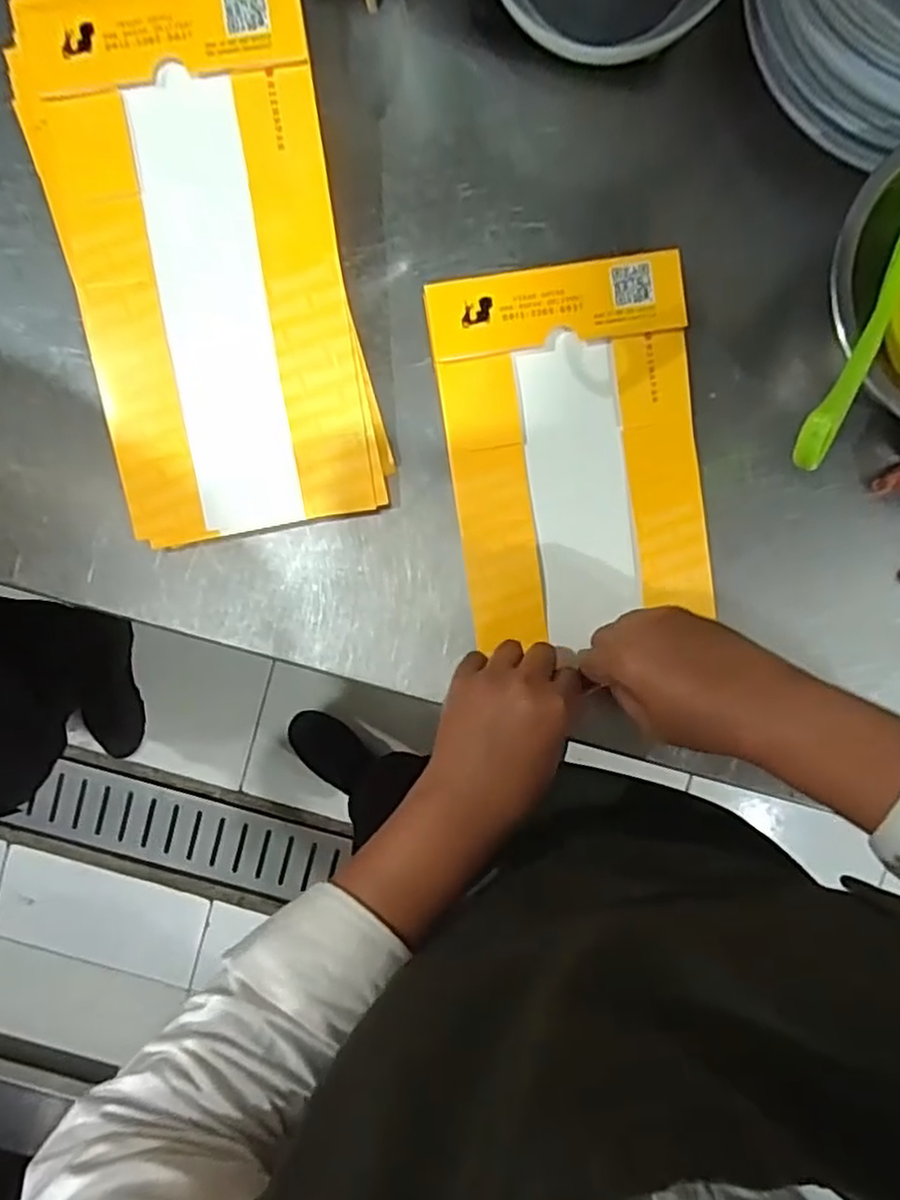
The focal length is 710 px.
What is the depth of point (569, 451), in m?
0.432
